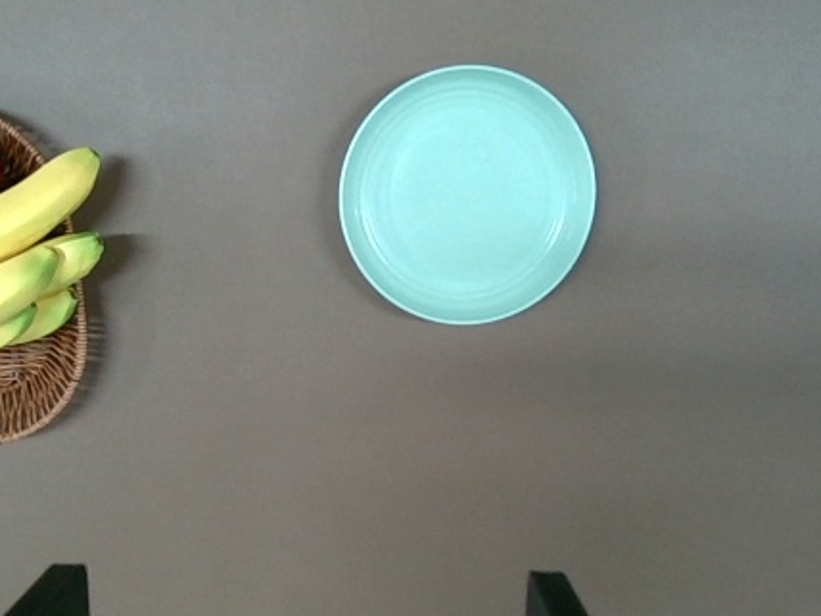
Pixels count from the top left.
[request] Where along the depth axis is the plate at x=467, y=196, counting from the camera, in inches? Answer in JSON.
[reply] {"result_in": 23.4}
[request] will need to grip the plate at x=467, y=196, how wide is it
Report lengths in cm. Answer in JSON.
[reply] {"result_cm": 19.9}
